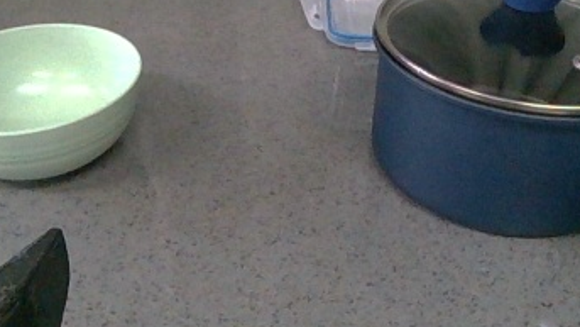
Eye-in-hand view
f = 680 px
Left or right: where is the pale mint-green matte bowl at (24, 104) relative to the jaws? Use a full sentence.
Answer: Horizontally, the pale mint-green matte bowl at (24, 104) is offset from the gripper to the left.
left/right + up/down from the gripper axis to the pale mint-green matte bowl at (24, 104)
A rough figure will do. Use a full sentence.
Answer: In the end effector's frame, pointing the fingers straight at the pale mint-green matte bowl at (24, 104) calls for a shift of 0.18 metres left and 0.17 metres down.
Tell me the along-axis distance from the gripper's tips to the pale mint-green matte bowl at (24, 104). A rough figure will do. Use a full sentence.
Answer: Depth-wise, along the approach, the pale mint-green matte bowl at (24, 104) lies in front of the fingers by 0.32 metres.
